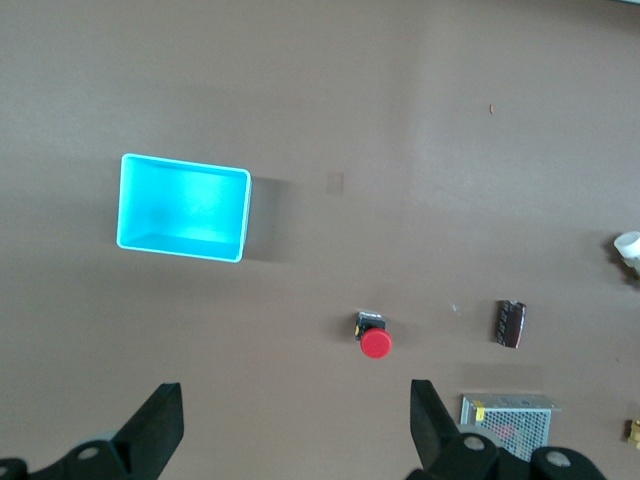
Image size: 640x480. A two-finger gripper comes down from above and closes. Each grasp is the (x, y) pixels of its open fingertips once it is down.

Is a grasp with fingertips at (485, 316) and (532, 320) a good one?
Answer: Yes

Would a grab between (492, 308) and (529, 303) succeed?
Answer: Yes

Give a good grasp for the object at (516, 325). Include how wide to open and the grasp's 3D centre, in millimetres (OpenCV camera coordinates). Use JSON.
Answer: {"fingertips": [[486, 322], [529, 322]], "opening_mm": 64, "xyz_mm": [265, 112, 552]}

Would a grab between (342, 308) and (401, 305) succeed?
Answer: No

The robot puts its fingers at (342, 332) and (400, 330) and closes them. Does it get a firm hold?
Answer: Yes

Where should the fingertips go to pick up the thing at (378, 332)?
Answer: [[351, 344], [392, 325]]

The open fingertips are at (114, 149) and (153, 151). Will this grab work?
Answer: No

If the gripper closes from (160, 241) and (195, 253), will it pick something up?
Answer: No

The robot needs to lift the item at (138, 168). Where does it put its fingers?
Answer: [[177, 265], [178, 229]]

